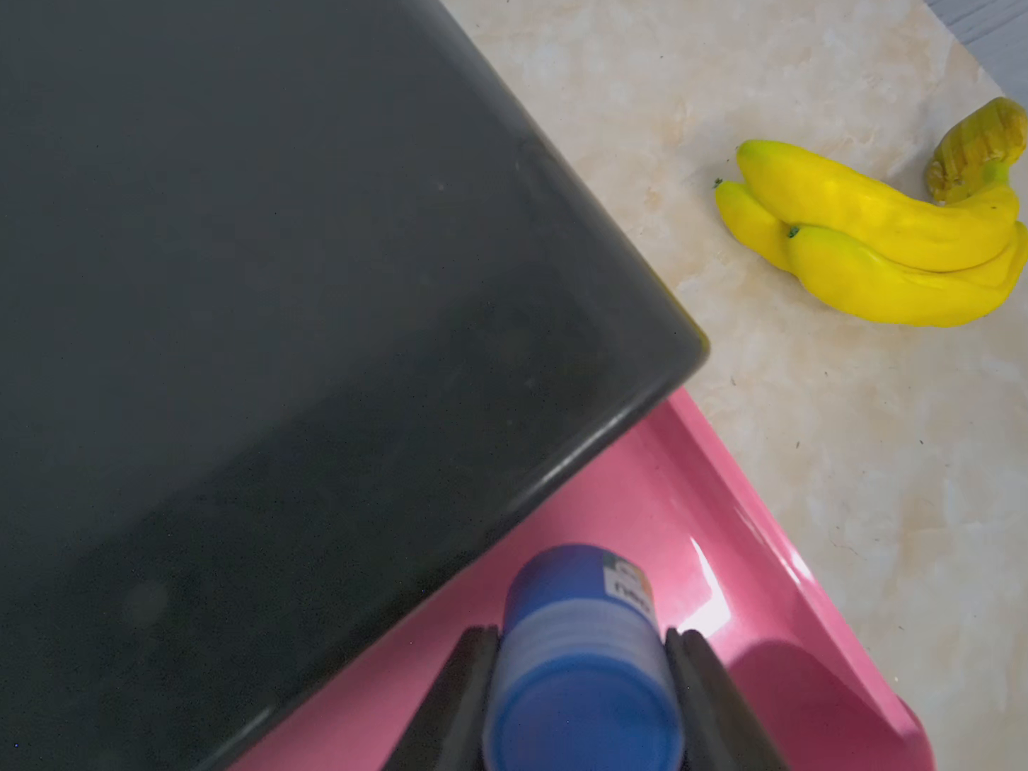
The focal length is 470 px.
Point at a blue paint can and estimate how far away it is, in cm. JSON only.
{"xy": [579, 716], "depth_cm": 7.0}
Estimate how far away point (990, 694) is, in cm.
24.8
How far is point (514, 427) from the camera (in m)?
0.09
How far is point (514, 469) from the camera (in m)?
0.08
